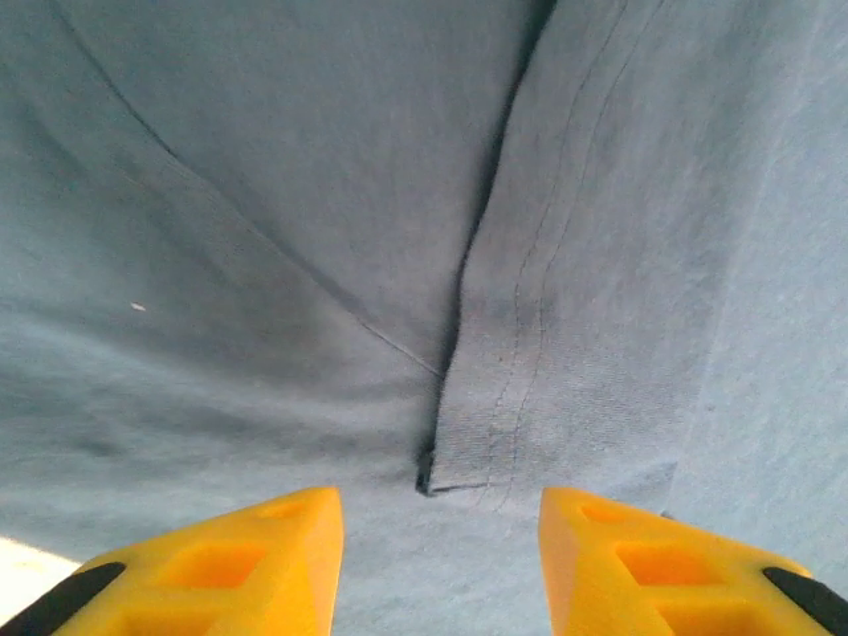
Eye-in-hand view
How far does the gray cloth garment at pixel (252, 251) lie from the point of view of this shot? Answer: 10.0 centimeters.
